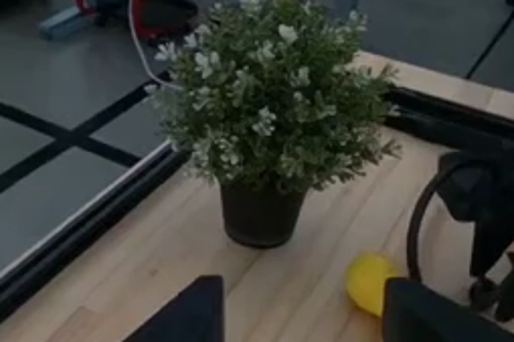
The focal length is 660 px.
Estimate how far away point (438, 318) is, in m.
0.09
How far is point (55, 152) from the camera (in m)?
2.25
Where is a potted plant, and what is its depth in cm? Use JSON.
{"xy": [272, 104], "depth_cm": 47.0}
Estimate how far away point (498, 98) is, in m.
0.86
